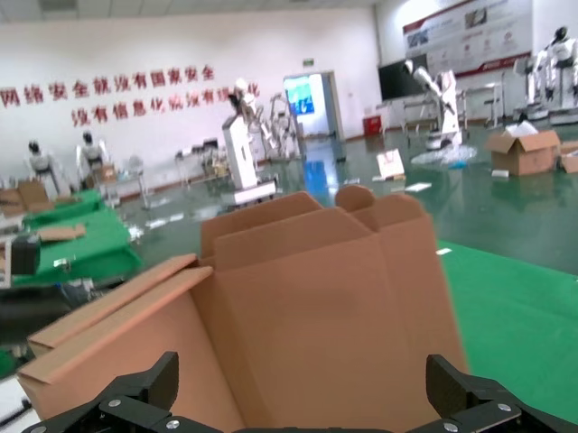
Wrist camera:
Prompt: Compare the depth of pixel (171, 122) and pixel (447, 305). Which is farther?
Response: pixel (171, 122)

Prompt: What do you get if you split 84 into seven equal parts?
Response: Each part would be 12.

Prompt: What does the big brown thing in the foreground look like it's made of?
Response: Brown cardboard

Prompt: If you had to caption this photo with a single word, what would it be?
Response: Robotics

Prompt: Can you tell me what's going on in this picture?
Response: An open, partly folded carton sits in front of a pair of black gripper fingers in a large room with a shiny green floor, several robots and red lettering on the far wall.

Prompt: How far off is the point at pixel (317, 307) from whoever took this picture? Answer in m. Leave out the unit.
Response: 0.38

